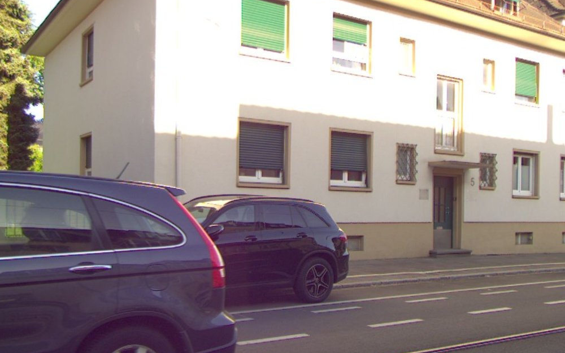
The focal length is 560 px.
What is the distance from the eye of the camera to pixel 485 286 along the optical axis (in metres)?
11.1

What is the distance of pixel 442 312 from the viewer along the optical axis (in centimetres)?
817

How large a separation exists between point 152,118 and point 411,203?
8.01 meters

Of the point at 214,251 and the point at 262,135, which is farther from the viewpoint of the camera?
the point at 262,135

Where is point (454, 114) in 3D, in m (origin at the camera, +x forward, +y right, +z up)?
(17.33, 5.07, 1.75)

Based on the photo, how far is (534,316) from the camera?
313 inches

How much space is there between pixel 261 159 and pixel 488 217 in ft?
28.1

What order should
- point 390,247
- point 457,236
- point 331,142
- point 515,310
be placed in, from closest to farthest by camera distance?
point 515,310 < point 331,142 < point 390,247 < point 457,236

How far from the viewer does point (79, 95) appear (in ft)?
51.4

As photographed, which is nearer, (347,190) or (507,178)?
(347,190)

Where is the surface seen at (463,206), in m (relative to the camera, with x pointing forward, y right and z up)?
(17.32, 5.36, -0.87)

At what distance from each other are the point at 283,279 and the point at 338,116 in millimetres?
6504

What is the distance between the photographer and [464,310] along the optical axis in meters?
8.30

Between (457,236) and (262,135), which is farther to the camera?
(457,236)

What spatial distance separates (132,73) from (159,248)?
940 centimetres

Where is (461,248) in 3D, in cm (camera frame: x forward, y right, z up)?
(1686, 518, -205)

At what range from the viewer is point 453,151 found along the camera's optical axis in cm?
1708

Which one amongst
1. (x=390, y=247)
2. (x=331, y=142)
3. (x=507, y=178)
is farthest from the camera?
(x=507, y=178)

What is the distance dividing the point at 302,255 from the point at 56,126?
39.4ft

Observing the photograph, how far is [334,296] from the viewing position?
924 cm

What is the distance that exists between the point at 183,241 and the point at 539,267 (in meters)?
13.1

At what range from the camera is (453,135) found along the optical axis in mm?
17317

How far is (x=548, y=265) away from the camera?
15.5 m
